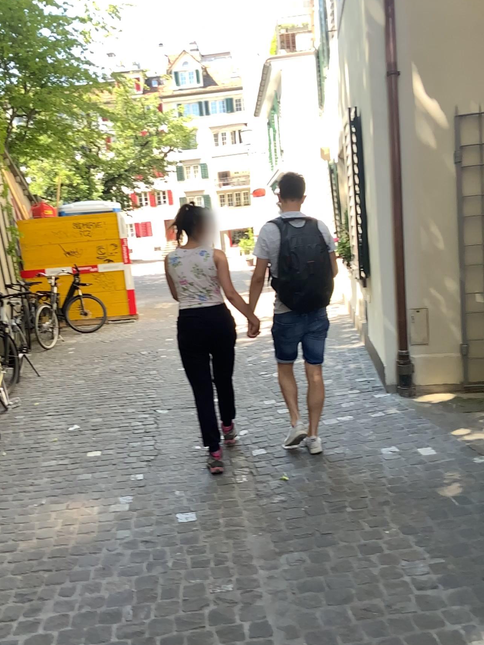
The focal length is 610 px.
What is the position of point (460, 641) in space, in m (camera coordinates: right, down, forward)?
(0.75, 1.09, 2.06)

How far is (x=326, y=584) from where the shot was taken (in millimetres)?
2459

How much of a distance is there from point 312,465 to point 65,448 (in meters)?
1.82

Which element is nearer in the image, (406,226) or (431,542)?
(431,542)

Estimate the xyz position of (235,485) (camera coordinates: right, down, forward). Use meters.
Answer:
(-0.04, 0.96, 3.55)

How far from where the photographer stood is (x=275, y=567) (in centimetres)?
262

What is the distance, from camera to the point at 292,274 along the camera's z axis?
3.54m

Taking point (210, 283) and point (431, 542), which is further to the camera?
point (210, 283)

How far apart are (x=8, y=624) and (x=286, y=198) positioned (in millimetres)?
2561

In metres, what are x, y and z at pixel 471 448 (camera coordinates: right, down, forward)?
(1.41, 0.77, 3.71)

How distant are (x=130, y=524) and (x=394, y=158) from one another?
10.7 feet

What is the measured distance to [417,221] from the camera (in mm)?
4736

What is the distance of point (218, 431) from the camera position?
3981mm

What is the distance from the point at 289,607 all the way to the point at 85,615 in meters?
0.80

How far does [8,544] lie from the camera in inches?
117

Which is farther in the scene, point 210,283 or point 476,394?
point 476,394

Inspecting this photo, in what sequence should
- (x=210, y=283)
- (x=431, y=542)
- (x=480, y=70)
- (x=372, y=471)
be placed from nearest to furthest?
(x=431, y=542) → (x=372, y=471) → (x=210, y=283) → (x=480, y=70)

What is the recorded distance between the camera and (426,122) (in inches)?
181

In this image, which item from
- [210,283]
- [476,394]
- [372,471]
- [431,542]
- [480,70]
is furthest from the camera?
[476,394]

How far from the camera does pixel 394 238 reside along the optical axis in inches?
187

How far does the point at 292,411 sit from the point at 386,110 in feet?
7.88

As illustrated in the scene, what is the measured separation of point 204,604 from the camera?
238 centimetres

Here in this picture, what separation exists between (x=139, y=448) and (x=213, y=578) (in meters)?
1.86
